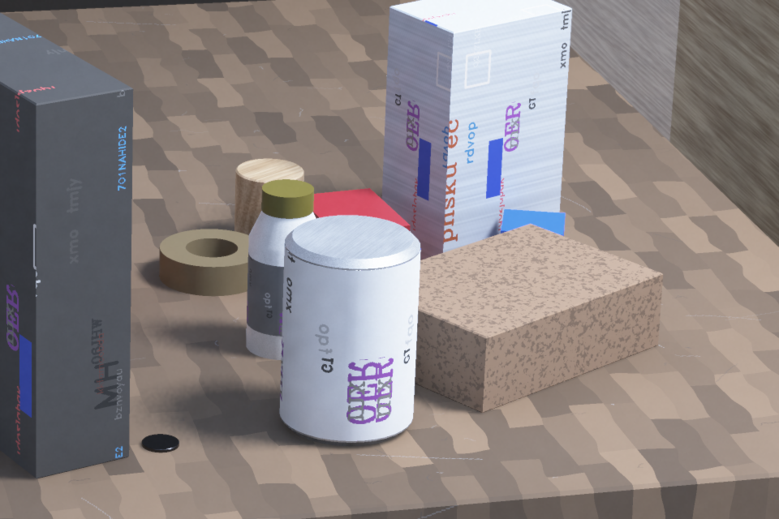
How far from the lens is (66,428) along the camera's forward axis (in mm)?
1774

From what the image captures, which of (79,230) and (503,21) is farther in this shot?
(503,21)

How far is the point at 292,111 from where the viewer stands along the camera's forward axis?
7.695ft

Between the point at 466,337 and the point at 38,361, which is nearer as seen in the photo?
the point at 38,361

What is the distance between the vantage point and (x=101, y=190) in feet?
5.698

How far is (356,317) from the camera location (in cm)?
179.6

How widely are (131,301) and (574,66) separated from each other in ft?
1.850

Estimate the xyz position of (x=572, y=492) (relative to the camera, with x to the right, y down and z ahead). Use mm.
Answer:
(98, 125, 1787)

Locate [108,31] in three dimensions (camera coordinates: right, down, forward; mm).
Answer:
(-210, -170, 2500)

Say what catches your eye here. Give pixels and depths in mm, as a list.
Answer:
- box (528, 315): 1890 mm
- can (349, 329): 1799 mm

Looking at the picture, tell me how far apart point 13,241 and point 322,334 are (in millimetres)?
177

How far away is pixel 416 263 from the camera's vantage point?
5.944 ft

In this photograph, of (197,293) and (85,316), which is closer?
(85,316)

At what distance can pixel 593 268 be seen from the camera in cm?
196.3

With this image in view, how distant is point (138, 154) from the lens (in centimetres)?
225.1

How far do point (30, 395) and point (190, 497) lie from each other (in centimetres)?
10.0

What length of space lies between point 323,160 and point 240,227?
17.9 centimetres

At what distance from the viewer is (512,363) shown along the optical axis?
188.2cm
